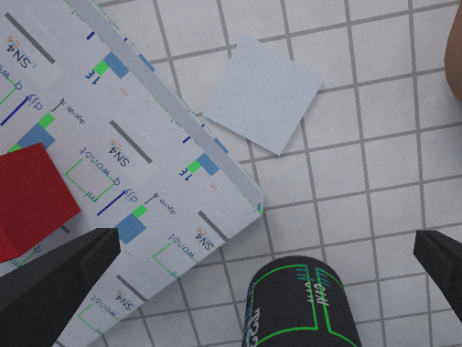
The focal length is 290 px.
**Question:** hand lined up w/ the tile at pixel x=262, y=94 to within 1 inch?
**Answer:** No.

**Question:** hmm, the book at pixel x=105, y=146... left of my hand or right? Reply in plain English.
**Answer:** Horizontally, the book at pixel x=105, y=146 is offset from the gripper to the left.

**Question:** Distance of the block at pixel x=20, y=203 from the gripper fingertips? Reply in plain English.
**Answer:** Distance from the claw tips to the block at pixel x=20, y=203 is estimated at 0.108 meters.

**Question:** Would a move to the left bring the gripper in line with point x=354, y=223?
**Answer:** No.

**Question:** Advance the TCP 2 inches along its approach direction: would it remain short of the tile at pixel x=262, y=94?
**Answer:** Yes.

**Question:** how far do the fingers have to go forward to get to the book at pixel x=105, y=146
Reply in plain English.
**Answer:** Along the tool axis, the book at pixel x=105, y=146 sits beyond the tool tip by 0.054 meters.

